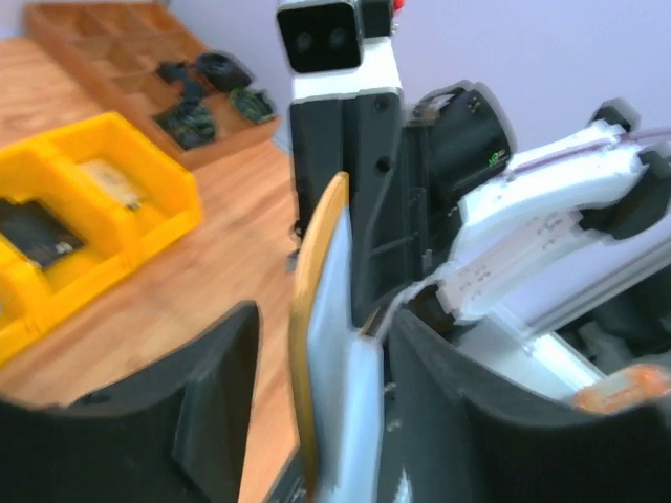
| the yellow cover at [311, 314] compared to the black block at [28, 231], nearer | yellow cover |
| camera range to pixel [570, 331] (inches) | 101.7 |
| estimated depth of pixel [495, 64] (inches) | 29.6 |
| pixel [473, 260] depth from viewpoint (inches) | 22.9 |
